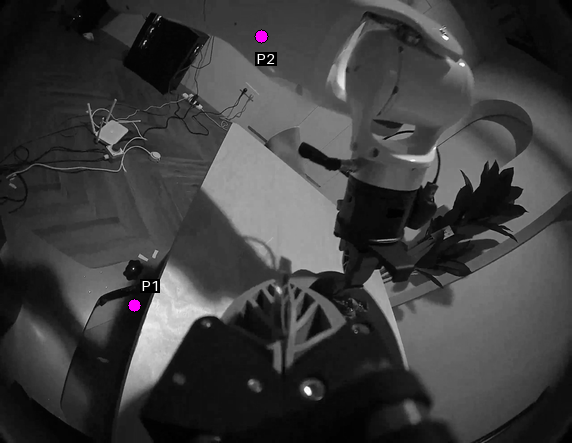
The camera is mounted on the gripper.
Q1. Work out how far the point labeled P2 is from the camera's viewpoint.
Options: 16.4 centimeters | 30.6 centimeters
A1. 16.4 centimeters

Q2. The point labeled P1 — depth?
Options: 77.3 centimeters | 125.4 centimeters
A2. 77.3 centimeters

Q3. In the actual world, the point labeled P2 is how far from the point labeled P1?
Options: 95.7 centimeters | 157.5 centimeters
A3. 95.7 centimeters

